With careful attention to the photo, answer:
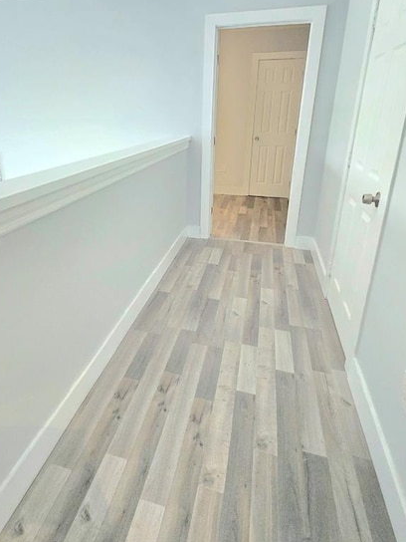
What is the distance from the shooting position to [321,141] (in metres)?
2.79

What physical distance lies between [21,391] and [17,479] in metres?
0.30

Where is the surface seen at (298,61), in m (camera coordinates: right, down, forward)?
(1.26, -2.84, 4.12)

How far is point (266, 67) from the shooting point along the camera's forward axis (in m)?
4.20

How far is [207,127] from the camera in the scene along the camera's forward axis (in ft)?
9.18

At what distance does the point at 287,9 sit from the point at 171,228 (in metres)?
1.98

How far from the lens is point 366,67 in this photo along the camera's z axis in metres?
1.87

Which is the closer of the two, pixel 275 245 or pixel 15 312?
pixel 15 312

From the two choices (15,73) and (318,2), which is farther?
(15,73)

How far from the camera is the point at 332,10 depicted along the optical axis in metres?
2.33

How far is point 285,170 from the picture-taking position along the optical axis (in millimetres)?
4757

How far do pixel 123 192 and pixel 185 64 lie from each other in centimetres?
168

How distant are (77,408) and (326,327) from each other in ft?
5.05

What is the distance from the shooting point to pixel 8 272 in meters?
0.94

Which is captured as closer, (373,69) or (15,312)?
(15,312)

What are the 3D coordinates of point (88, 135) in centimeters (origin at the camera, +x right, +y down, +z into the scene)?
(-119, -141, 300)

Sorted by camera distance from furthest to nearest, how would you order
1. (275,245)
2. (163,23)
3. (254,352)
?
(275,245)
(163,23)
(254,352)

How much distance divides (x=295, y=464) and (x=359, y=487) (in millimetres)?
217

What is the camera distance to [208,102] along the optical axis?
8.84 feet

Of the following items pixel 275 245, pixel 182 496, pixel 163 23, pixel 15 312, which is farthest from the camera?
pixel 275 245

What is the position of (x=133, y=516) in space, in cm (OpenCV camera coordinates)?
(-25, 81, 120)

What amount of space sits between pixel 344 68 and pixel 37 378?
9.16ft

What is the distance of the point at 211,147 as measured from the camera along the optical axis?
2.90 metres
